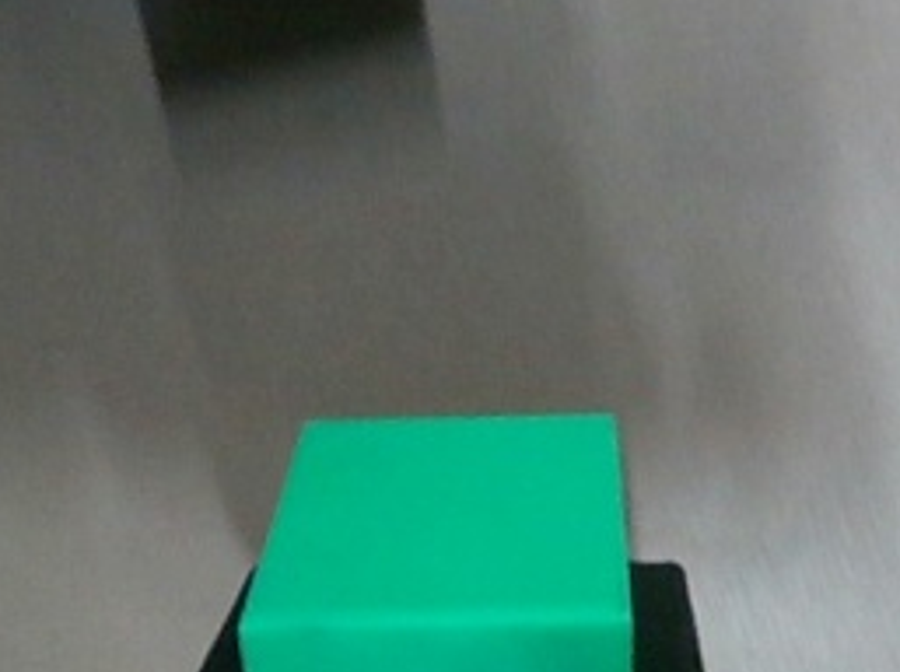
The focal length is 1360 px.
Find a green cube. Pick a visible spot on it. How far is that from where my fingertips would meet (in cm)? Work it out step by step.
Where the fingertips would meet: at (465, 635), depth ≈ 16.4 cm
Green cube: at (442, 593), depth ≈ 11.3 cm
Forward = object depth - fingertip depth = 11.3 - 16.4 = -5.1 cm
Right of the fingertips ≈ 0.1 cm
Down from the fingertips ≈ -2.2 cm
Straight-line distance = √(forward² + right² + down²) = √((-5.1)² + 0.1² + (-2.2)²) = 5.6 cm
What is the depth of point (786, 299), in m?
0.175
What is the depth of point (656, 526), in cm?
17.6
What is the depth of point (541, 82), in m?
0.174
